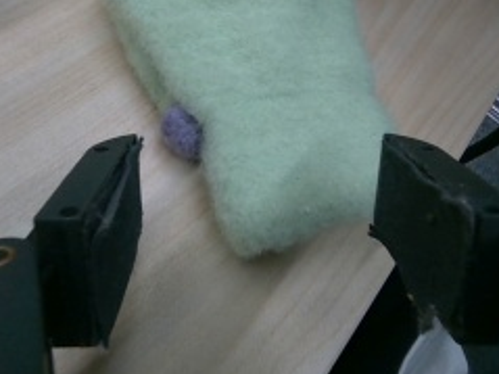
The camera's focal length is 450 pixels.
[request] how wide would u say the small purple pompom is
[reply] 0.5 inches.
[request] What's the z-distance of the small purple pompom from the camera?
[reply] 4.8 inches.
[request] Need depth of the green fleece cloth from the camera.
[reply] 5.2 inches.
